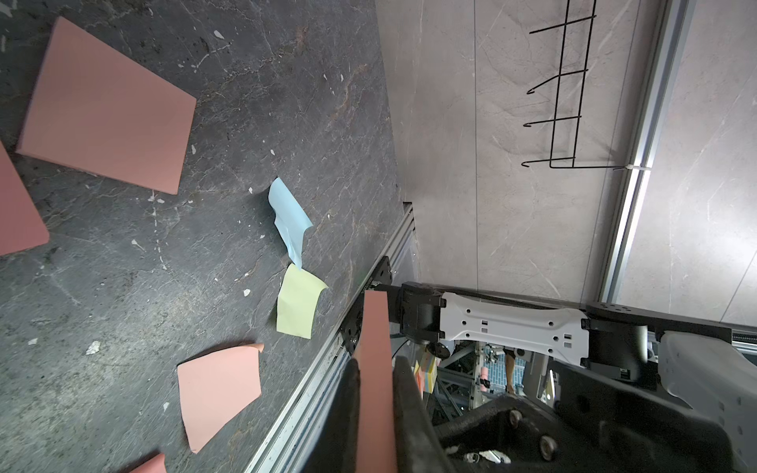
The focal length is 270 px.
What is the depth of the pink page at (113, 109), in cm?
17.2
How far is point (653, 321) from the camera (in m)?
0.307
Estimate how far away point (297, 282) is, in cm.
33.3
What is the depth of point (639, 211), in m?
0.530
